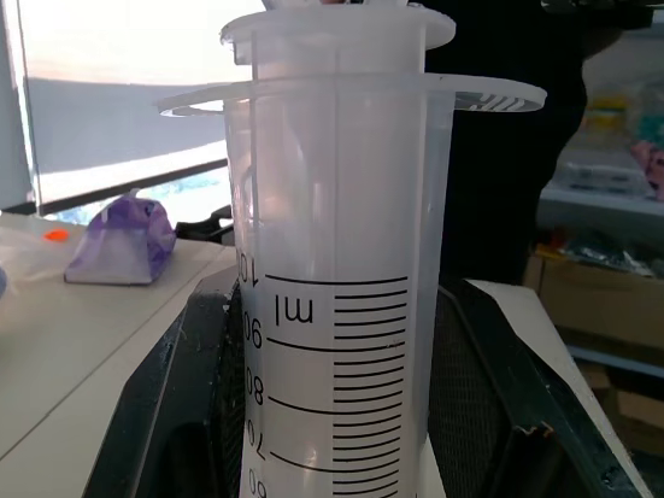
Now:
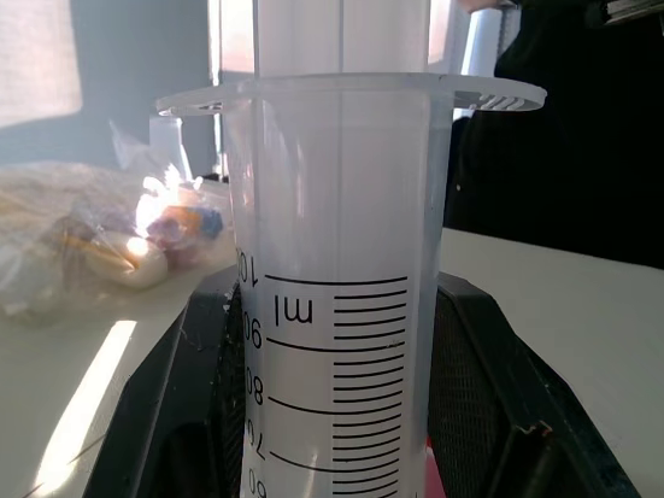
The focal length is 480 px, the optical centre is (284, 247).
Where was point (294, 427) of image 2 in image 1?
moved
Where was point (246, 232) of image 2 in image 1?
moved
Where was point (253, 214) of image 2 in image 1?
moved
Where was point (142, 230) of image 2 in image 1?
out of view
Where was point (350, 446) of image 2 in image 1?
moved
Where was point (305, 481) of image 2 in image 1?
moved
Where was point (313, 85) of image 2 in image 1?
moved
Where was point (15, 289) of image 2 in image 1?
out of view
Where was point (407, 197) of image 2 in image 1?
moved
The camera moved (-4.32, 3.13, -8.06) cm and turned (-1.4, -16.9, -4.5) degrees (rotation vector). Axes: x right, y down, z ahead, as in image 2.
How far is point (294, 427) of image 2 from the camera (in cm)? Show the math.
Match in image 1: it moved, so can't triangulate
Depth by eye: about 8.1 cm
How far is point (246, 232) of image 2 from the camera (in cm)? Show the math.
Match in image 1: it moved, so can't triangulate
Depth by eye: about 8.1 cm
